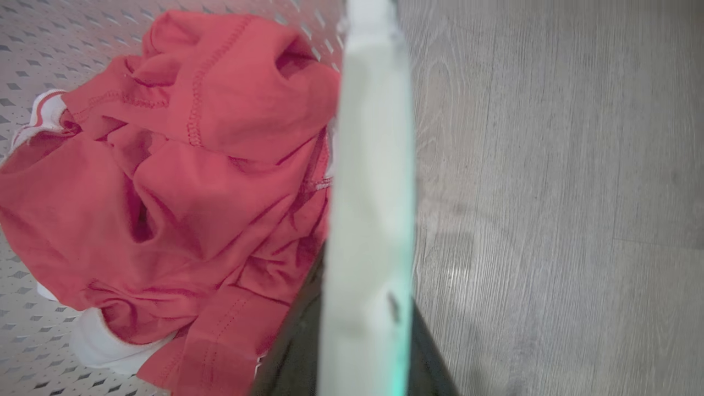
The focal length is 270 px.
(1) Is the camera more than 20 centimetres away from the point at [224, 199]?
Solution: nope
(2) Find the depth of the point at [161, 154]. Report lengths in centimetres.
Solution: 13.1 centimetres
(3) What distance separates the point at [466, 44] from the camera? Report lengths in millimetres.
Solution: 375 millimetres
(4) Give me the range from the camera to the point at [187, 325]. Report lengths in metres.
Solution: 0.156 metres
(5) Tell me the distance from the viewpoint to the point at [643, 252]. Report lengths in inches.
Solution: 13.3 inches
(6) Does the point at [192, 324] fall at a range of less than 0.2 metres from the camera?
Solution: yep
